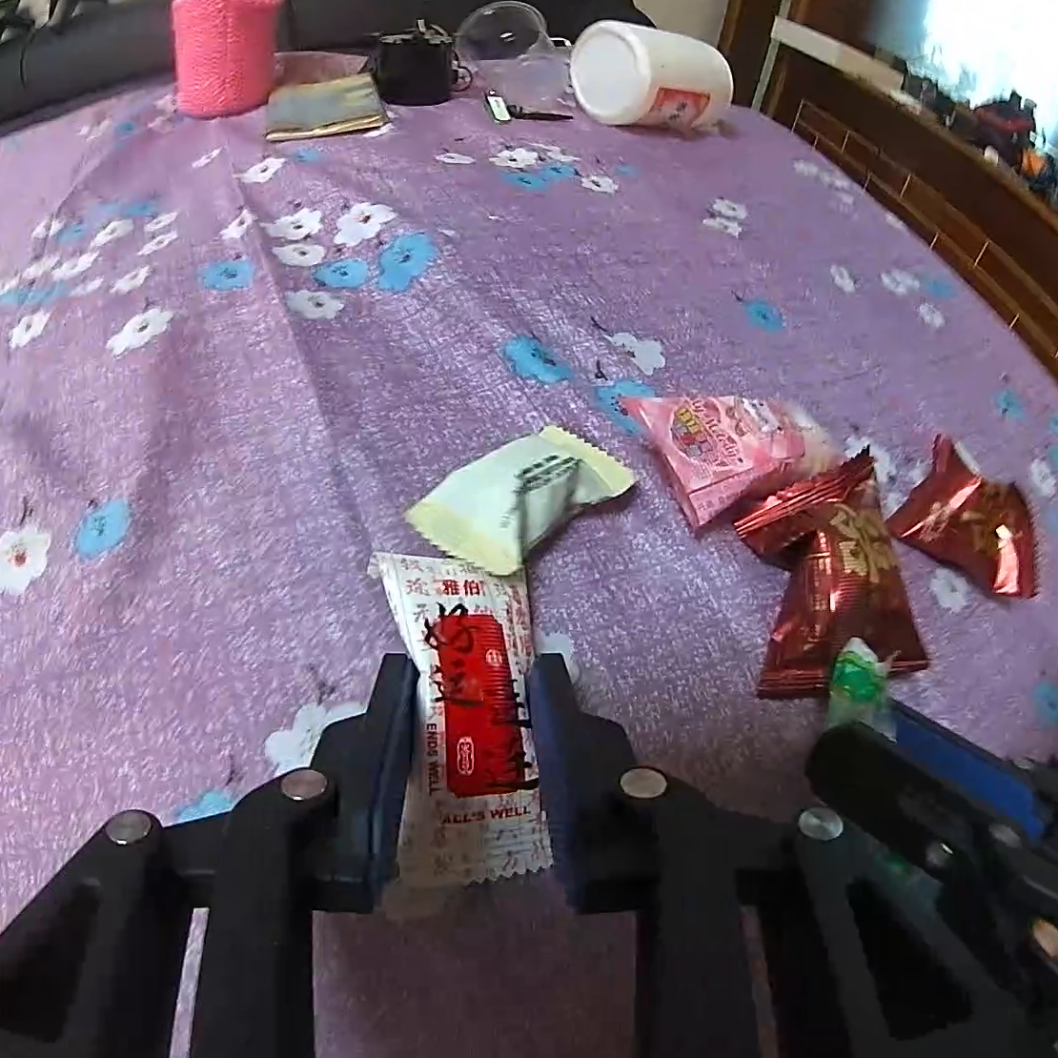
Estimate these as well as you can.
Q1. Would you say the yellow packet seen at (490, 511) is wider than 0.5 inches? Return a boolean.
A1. true

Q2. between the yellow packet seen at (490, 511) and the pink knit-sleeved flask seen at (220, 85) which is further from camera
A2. the pink knit-sleeved flask

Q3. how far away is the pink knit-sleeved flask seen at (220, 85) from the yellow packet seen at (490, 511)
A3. 16.3 inches

